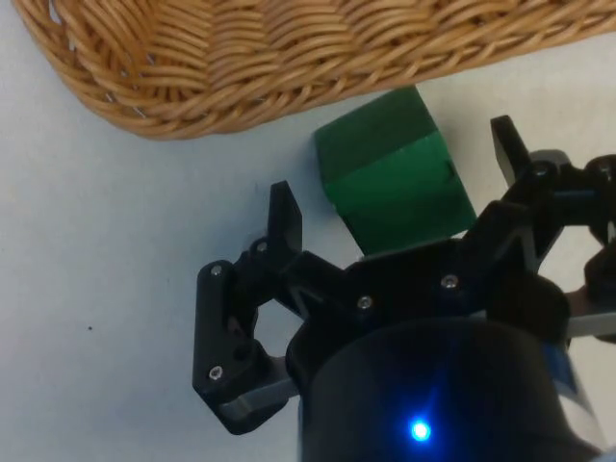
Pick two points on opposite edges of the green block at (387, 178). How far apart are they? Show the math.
True size ≈ 4.7 cm
Edges: (332, 204), (447, 151)
Size in the image = √((447 − 332)² + (204 − 151)²) = 127 px
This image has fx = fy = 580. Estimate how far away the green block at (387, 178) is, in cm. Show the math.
Distance = focal length × true size / size in the image = 580 × 4.7 / 127 = 21.5 cm
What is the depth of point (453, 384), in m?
0.107
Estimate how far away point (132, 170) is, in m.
0.271
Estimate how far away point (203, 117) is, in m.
0.187
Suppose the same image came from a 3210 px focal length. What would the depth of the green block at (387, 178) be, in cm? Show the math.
Distance = focal length × true size / size in the image = 3210 × 4.7 / 127 = 118.8 cm
